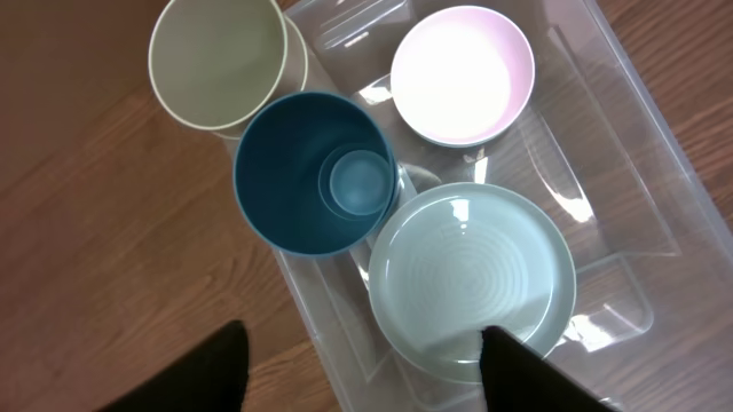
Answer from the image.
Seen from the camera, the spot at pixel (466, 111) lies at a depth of 318 millimetres.
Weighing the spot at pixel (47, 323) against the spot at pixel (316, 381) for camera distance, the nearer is the spot at pixel (316, 381).
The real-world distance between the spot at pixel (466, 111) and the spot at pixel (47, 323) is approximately 589 millimetres.
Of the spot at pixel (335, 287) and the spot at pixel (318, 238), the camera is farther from the spot at pixel (335, 287).
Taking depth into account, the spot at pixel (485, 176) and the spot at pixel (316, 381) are 289 millimetres apart.
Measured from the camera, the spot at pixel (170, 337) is 452 millimetres away.
